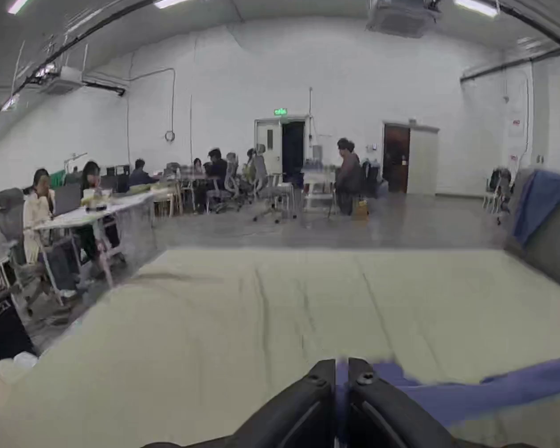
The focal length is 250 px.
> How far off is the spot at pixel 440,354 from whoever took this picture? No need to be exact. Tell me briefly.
The z-distance from the camera to the spot at pixel 440,354 is 0.47m.
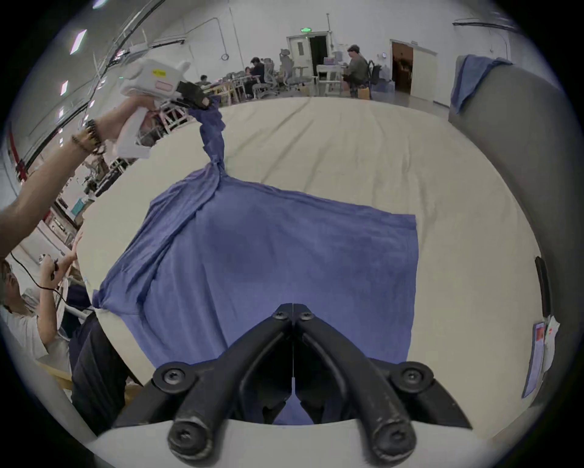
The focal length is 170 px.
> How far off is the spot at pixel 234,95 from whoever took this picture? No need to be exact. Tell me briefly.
The z-distance from the camera to the spot at pixel 234,95 is 3.78m.
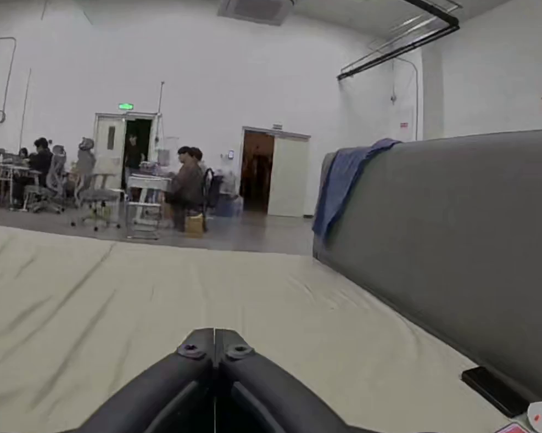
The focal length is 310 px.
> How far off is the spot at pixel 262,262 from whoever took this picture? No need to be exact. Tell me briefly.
The z-distance from the camera to the spot at pixel 262,262 is 1.31m.
